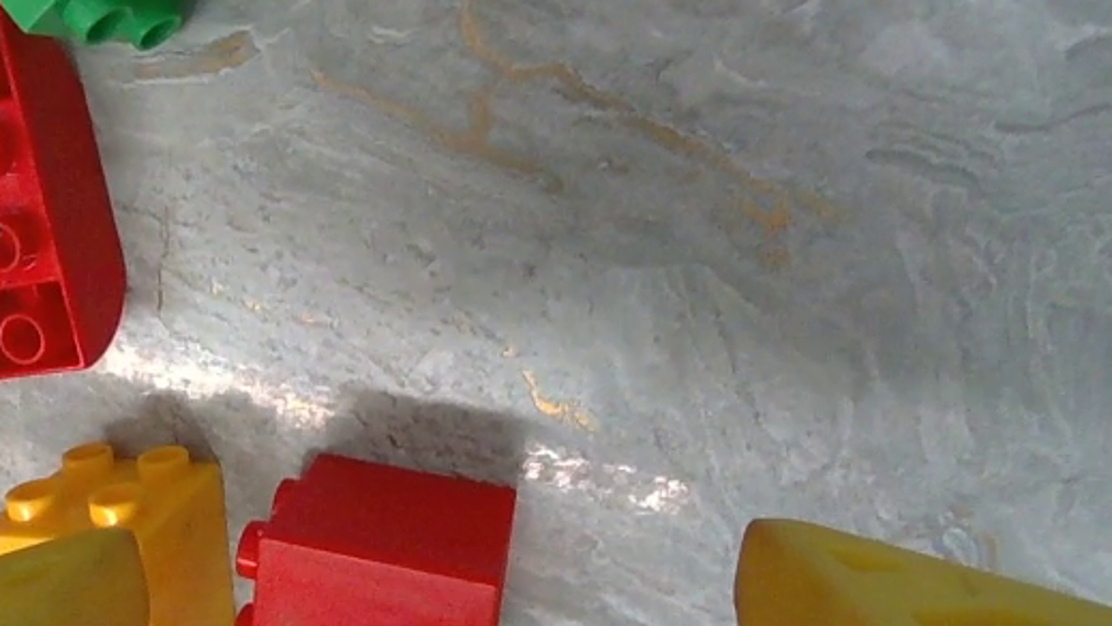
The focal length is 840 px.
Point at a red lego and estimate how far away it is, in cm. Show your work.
Pixel: (378, 616)
Edges: (240, 576), (497, 623)
Apparent size = √((497 - 240)² + (623 - 576)²) = 261 px
Physical size ≈ 4.3 cm
Distance = focal length · physical size / apparent size = 840 · 4.3 / 261 = 13.8 cm
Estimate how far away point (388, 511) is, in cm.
14.2
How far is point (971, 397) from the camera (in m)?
0.137
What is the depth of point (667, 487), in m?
0.149
